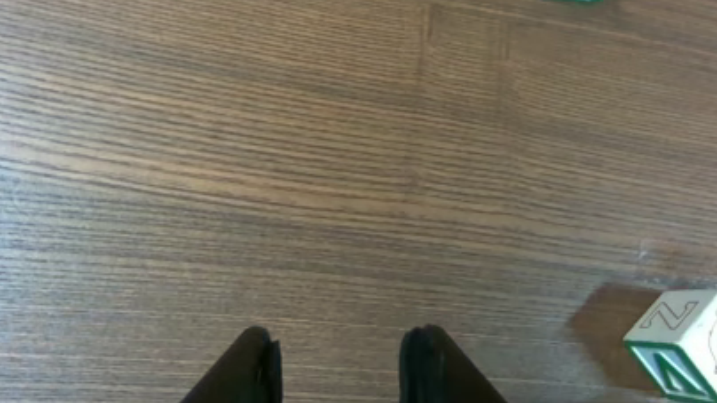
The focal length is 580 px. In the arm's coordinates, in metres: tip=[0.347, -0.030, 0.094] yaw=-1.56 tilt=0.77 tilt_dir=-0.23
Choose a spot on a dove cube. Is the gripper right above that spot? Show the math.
Dove cube: pixel (696, 345)
Going straight down, the gripper lands at: (273, 339)
Offset right in the picture: about 0.144 m
Offset up in the picture: about -0.002 m
Picture right, in the arm's axes = (cos(yaw), sin(yaw)) = (cos(-1.56), sin(-1.56)) = (0.011, -1.000)
Picture up, in the arm's axes = (-sin(yaw), cos(yaw)) = (1.000, 0.011)
Move = offset right * picture right + offset up * picture up = 0.144 * (0.011, -1.000) + (-0.002) * (1.000, 0.011) = (0.000, -0.144) m
Target = tip + move = (0.347, -0.030) + (0.000, -0.144) = (0.347, -0.174) m
Length of the move = sqrt(0.000^2 + (-0.144)^2) = 0.144 m
Lined up (within 0.02 m)? 0.144 >= 0.02, so no
